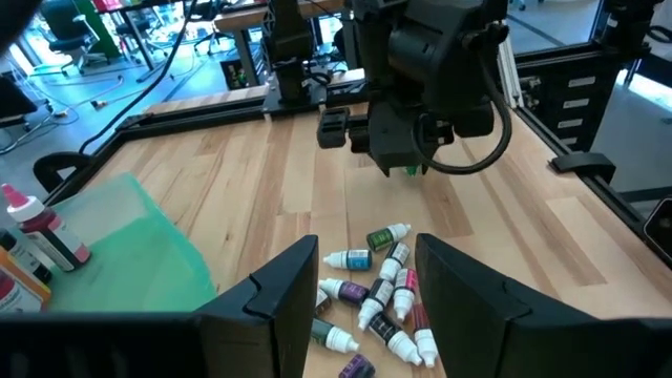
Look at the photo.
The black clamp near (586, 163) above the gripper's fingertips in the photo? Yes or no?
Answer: yes
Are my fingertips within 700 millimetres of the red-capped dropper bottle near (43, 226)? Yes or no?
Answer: yes
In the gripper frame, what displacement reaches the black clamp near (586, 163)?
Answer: right 280 millimetres, down 48 millimetres, forward 288 millimetres
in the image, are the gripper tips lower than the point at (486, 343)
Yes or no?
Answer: no
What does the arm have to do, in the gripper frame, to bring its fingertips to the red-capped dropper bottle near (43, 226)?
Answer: left 334 millimetres, down 106 millimetres, forward 236 millimetres
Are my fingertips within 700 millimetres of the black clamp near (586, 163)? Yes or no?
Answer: yes
